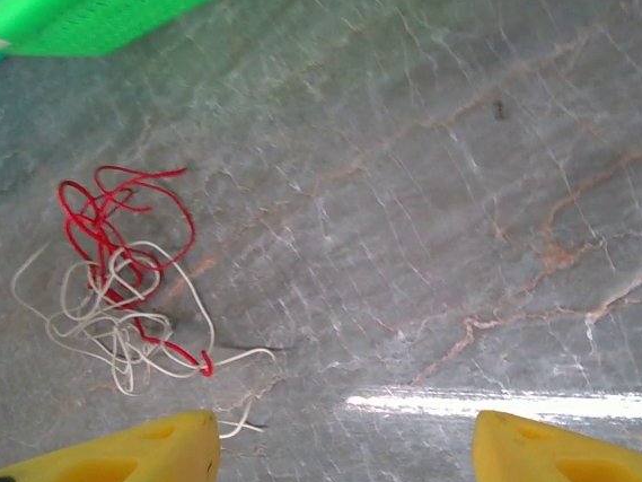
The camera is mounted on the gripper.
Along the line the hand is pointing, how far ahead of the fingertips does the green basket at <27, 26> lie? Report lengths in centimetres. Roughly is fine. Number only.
12
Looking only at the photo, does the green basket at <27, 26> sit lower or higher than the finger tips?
higher
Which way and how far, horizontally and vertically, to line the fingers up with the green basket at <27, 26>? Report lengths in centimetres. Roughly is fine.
12 left / 8 up
